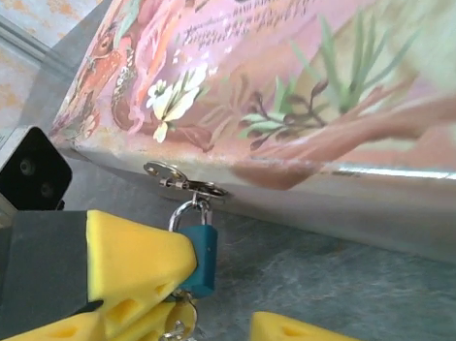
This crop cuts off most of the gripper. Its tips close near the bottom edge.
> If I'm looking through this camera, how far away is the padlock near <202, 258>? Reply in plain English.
The padlock near <202, 258> appears at a camera distance of 13.8 cm.
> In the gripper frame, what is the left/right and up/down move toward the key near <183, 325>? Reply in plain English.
To line the gripper up with the key near <183, 325> in its own frame, it should move 0.2 cm right and 3.9 cm down.
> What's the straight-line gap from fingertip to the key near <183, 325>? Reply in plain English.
From the end effector fingertips to the key near <183, 325> it is 5.6 cm.
